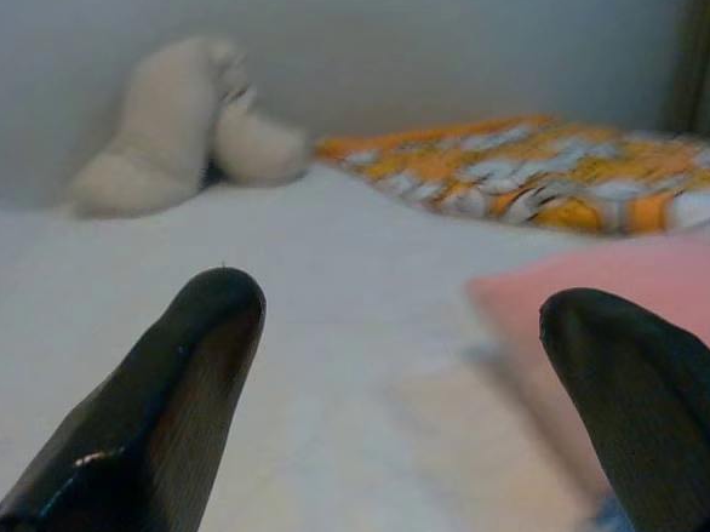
What's the range from the camera to point column 406, row 259?
0.69 m
How far away from the viewer does point column 130, row 68 sit?
1.00 m
Camera-to-point column 44, row 353 range?
0.52 m
Point column 70, row 196 and point column 595, row 447: which is further from the camera?
point column 70, row 196
Depth reading at point column 590, row 399?
0.09 m
Give me the direct distance from point column 70, row 196 to point column 44, row 353.
0.49 m
How much distance lies between point column 239, row 344 and point column 130, row 68, point to point?
1.09 m
